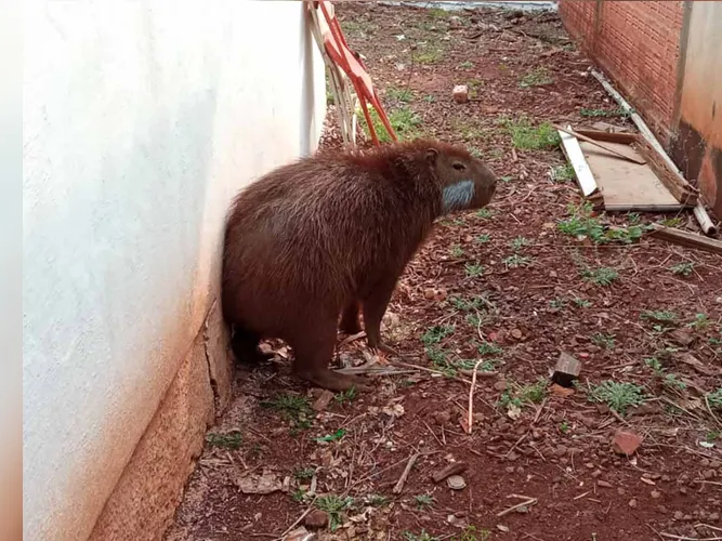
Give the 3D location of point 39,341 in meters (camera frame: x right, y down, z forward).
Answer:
(-0.75, 0.17, 1.91)

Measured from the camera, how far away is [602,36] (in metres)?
8.53

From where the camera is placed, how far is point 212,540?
9.82 feet

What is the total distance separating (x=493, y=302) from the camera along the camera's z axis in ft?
15.1

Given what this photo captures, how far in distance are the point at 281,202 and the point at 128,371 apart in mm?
1365

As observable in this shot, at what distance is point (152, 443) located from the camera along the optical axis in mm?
2829

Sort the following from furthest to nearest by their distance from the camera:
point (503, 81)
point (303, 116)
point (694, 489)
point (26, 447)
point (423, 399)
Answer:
point (503, 81), point (303, 116), point (423, 399), point (694, 489), point (26, 447)

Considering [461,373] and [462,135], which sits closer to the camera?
[461,373]

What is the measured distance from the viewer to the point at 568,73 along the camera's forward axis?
333 inches

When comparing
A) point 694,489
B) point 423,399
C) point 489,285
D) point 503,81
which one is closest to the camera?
point 694,489

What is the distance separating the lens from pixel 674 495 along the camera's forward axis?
3.07m

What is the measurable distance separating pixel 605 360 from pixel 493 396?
2.28ft

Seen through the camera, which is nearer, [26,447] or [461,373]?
[26,447]

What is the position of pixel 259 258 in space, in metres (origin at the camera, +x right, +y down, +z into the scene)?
(-0.46, -0.06, 3.61)

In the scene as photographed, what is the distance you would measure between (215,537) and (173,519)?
175mm

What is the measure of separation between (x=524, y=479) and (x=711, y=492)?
2.47ft

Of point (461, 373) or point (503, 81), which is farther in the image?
point (503, 81)

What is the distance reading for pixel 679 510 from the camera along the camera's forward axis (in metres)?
2.99

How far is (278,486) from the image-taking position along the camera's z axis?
3241 millimetres

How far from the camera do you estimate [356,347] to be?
14.3 feet

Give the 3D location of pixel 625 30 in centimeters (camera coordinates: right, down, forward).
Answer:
(268, -244, 779)

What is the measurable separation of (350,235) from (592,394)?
139cm

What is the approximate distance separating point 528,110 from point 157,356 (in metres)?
5.57
